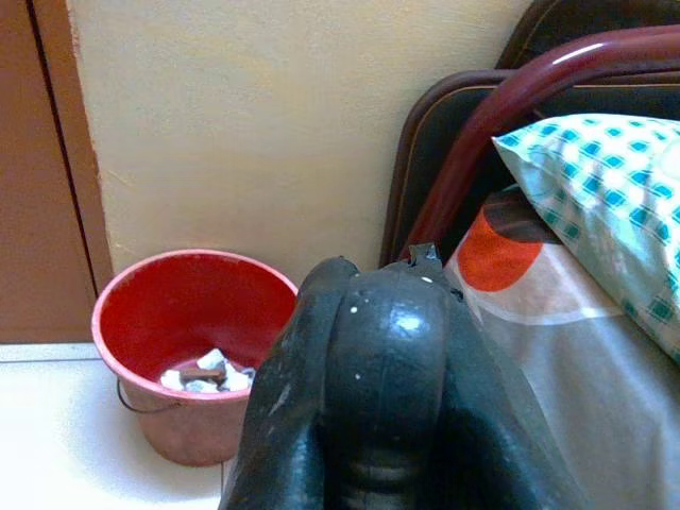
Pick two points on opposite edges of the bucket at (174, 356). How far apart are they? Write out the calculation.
Real size ~ 30.1 cm
Endpoints: (143, 433), (217, 251)
Size in pixels = sqrt((217 - 143)**2 + (433 - 251)**2) = 196 px
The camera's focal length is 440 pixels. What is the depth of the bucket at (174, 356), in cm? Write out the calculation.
Depth = focal length * real size / size in pixels = 440 * 30.1 / 196 = 67.6 cm
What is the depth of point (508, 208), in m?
0.505
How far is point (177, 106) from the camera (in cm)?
56.6
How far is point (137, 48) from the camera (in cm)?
51.7
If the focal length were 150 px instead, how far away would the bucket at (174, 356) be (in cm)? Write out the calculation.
Depth = focal length * real size / size in pixels = 150 * 30.1 / 196 = 23.0 cm
